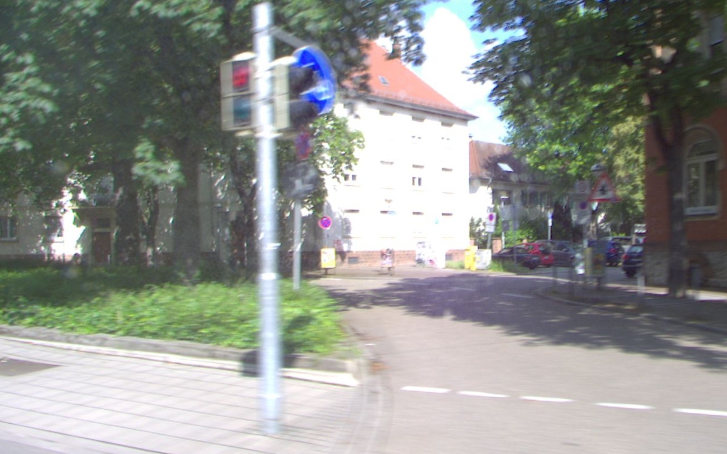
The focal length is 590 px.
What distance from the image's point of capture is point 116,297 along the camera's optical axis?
11.1 m

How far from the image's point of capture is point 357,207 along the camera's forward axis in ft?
120

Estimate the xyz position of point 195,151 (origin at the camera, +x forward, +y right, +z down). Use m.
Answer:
(11.97, -3.20, -1.38)

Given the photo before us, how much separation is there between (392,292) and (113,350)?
11.0m

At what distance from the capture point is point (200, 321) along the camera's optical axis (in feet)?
27.8

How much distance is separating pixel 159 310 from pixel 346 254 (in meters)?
26.9

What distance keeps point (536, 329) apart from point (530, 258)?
2280cm

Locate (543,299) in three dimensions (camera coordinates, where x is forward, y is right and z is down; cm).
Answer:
(1585, 494, 191)

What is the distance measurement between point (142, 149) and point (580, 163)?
36827mm

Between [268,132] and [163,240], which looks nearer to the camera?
[268,132]

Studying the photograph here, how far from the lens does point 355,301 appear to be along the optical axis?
16.5 m

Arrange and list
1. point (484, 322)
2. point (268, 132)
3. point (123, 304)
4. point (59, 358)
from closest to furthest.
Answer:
point (268, 132), point (59, 358), point (123, 304), point (484, 322)

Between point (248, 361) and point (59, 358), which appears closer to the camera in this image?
point (248, 361)

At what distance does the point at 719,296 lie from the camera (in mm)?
14592

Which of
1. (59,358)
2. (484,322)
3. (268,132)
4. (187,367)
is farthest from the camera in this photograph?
(484,322)

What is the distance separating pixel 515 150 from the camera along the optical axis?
4707cm

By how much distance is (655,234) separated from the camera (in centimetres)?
1873

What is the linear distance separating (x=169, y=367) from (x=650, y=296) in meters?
12.5

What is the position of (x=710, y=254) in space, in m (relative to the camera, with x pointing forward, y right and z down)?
(16.50, 10.22, 0.76)

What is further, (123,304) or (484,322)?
(484,322)

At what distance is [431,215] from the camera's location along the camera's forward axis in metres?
40.3

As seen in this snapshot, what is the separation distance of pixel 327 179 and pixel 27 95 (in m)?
27.2

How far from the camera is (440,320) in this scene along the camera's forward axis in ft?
39.0
